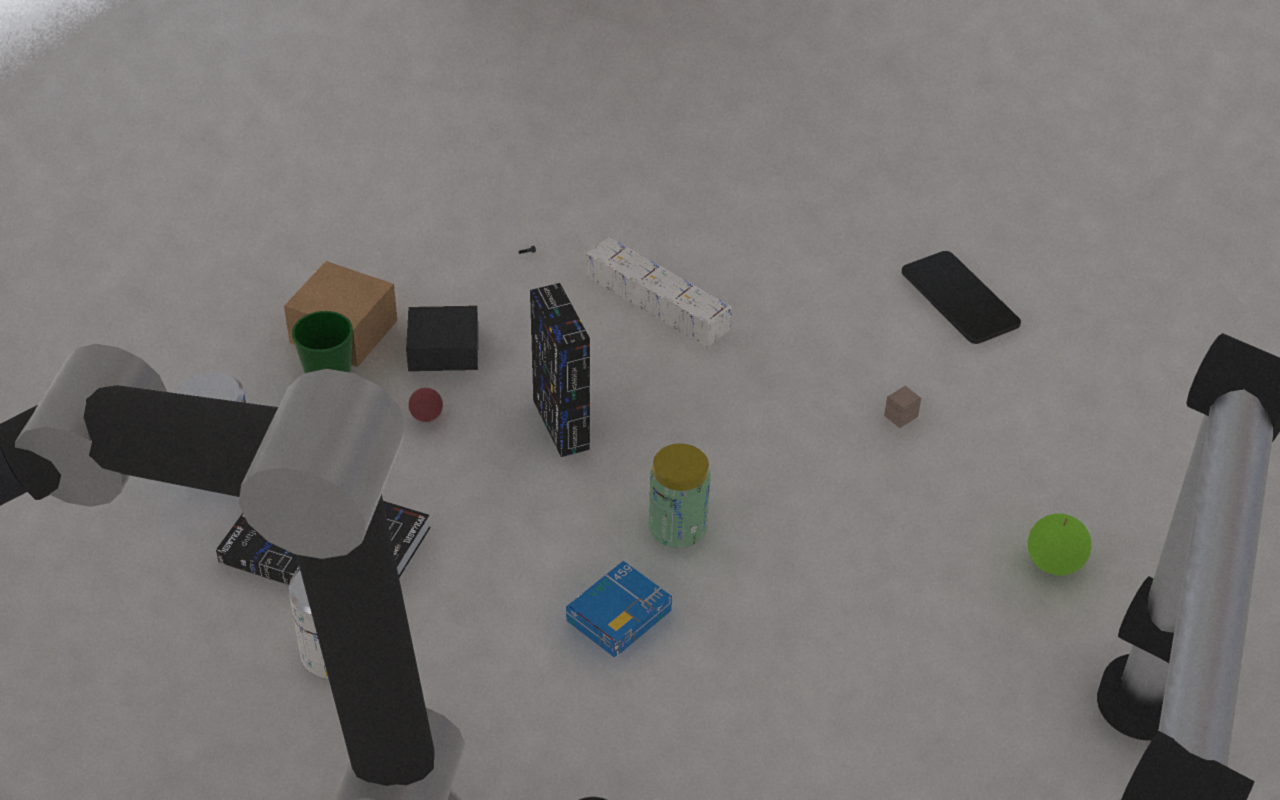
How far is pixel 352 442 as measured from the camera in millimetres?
1323

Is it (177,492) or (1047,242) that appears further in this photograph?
(1047,242)

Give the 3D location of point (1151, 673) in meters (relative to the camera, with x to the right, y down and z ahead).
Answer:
(0.496, 0.265, 1.782)

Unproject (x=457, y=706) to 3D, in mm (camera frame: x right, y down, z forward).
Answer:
(-183, 307, 1843)

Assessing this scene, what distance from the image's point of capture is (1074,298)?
7.562 ft

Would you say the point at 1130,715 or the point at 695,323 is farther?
the point at 695,323

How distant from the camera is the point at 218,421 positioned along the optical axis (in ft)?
4.605

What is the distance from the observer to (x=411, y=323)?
2.193 m

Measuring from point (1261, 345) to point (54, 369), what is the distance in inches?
57.31

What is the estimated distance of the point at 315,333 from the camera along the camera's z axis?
7.056 ft

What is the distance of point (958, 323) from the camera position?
2.255 m

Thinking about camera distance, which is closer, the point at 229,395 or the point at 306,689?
the point at 306,689

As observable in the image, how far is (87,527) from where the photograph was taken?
6.571 feet

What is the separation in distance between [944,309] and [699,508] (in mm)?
499

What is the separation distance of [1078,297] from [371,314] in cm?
87.8

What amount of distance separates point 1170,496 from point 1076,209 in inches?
20.26

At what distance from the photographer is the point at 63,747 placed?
1.799 m
